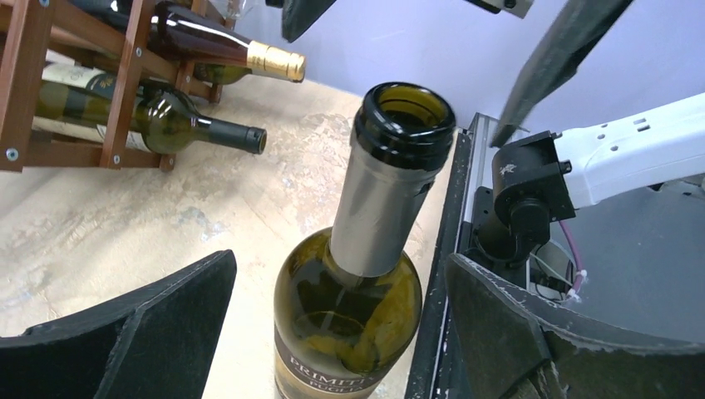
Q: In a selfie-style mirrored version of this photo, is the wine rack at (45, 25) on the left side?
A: no
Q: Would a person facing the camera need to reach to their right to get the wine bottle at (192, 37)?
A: yes
